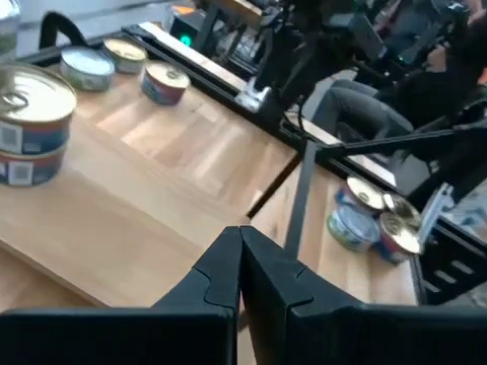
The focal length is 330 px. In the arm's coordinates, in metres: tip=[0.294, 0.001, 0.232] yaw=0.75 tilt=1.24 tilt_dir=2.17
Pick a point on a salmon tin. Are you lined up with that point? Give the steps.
Salmon tin: pixel (23, 99)
Where the gripper would land if lowered straight down: below the image
Error right in the image ≈ -0.143 m
Error up in the image ≈ 0.193 m
Image right, in the arm's axes = (cos(yaw), sin(yaw)) = (cos(0.75), sin(0.75)) = (0.732, 0.682)
Image up, in the arm's axes = (-sin(yaw), cos(yaw)) = (-0.682, 0.732)
Move = error right × image right + error up × image up = -0.143 × (0.732, 0.682) + 0.193 × (-0.682, 0.732) = (-0.236, 0.044) m
New position = tip + move = (0.294, 0.001) + (-0.236, 0.044) = (0.058, 0.045) m
Length of the move = √((-0.236)² + 0.044²) = 0.240 m
Lined up (within 0.02 m)? 0.240 ≥ 0.02, so no
